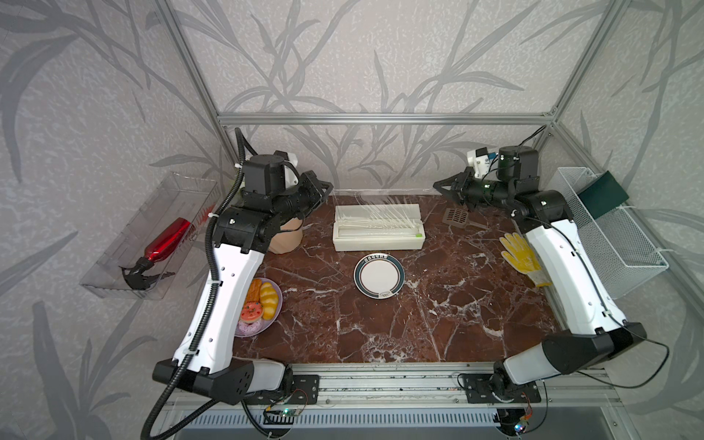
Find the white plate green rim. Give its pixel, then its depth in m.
(379, 275), 0.975 m
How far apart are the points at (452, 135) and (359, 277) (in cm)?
64.7
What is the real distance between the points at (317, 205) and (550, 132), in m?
0.91
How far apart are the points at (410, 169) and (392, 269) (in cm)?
44.6
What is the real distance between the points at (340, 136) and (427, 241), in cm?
53.7
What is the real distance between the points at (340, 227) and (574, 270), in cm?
73.8
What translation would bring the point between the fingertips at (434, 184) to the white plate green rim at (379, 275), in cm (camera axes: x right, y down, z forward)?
-12.8, 28.9, 29.4
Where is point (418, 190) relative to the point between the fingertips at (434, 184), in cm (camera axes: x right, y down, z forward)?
-4.2, 1.7, -1.2
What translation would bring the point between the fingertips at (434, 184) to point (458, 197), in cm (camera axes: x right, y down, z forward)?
3.7, 4.0, -7.7
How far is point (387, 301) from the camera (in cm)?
91.9
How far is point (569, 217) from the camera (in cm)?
46.4
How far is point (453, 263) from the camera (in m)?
1.01
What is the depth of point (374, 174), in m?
1.19
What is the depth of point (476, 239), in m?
1.08
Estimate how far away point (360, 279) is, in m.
0.96
